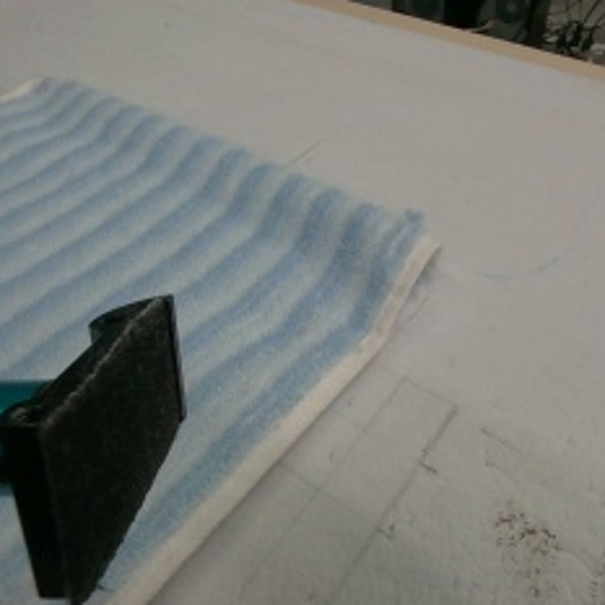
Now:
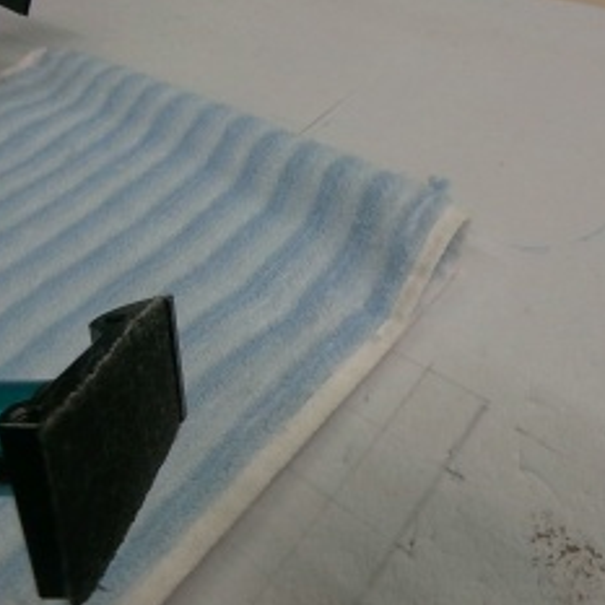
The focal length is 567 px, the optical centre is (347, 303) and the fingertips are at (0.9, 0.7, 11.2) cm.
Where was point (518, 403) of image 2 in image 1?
[483, 409]
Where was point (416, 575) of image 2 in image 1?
[396, 554]
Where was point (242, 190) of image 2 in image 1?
[235, 216]
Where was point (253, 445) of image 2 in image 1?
[250, 440]
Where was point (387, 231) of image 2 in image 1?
[369, 256]
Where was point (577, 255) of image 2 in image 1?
[534, 283]
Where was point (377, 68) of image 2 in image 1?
[357, 111]
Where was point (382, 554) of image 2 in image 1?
[366, 537]
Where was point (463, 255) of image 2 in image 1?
[435, 280]
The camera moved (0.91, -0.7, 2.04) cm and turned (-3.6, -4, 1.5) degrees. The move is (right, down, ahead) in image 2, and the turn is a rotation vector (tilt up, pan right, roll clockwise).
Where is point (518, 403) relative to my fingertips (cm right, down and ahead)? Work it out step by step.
In image 1: (483, 409)
Lens distortion: small
Without the rotation = (483, 409) rotated by (3.6, 4, -1.5) degrees = (526, 370)
Shift in y = 370 − 403 = -33 px
Pixels from centre = 370 − 303 = 67 px
Depth = (focal length × move down − pixels from centre × move ahead) / shift = (567 × (-0.7) − 67 × 2.04) / (-33) = (-396.9 − 136.68) / (-33) = -533.58 / (-33) = 16.2 cm
Right of the camera = (x − centre x) × depth / focal length = (518 − 347) × 16.2 / 567 = 4.9 cm
Down from the camera = (y − centre y) × depth / focal length = (403 − 303) × 16.2 / 567 = 2.9 cm
Offset = (right, down, depth) − fingertips = (4.9, 2.9, 16.2) − (0.9, 0.7, 11.2) = (4.0, 2.2, 5.0) cm
Between the fingers? no
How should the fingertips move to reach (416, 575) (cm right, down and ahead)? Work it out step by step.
In image 1: (396, 554)
Lens distortion: small
Without the rotation = (396, 554) rotated by (3.6, 4, -1.5) degrees = (440, 513)
Shift in y = 513 − 575 = -62 px
Pixels from centre = 513 − 303 = 210 px
Depth = (focal length × move down − pixels from centre × move ahead) / shift = (567 × (-0.7) − 210 × 2.04) / (-62) = (-396.9 − 428.4) / (-62) = -825.3 / (-62) = 13.3 cm
Right of the camera = (x − centre x) × depth / focal length = (416 − 347) × 13.3 / 567 = 1.6 cm
Down from the camera = (y − centre y) × depth / focal length = (575 − 303) × 13.3 / 567 = 6.4 cm
Offset = (right, down, depth) − fingertips = (1.6, 6.4, 13.3) − (0.9, 0.7, 11.2) = (0.7, 5.7, 2.1) cm
Between the fingers? no
